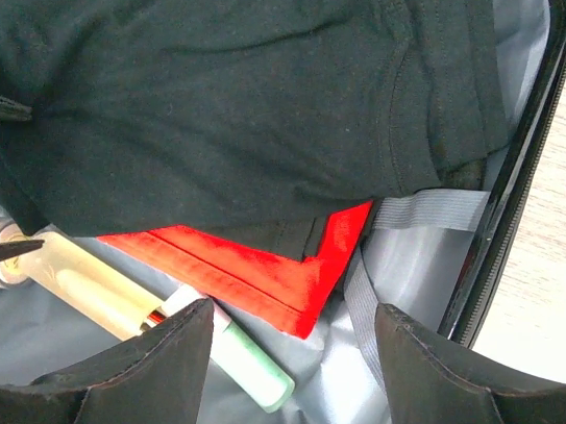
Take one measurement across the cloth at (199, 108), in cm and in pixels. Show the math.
Actual span ≈ 29.7 cm
Edge pixels: (33, 108), (501, 108)
Span in the image = 501 − 33 = 468 px
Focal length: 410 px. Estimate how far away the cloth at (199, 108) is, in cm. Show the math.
Distance from the camera = focal length × actual span ÷ span in the image = 410 × 29.7 ÷ 468 = 26.0 cm
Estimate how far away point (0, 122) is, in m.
0.267
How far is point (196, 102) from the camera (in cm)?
25.9
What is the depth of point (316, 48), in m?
0.236
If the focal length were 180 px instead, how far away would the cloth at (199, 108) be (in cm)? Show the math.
Distance from the camera = focal length × actual span ÷ span in the image = 180 × 29.7 ÷ 468 = 11.4 cm
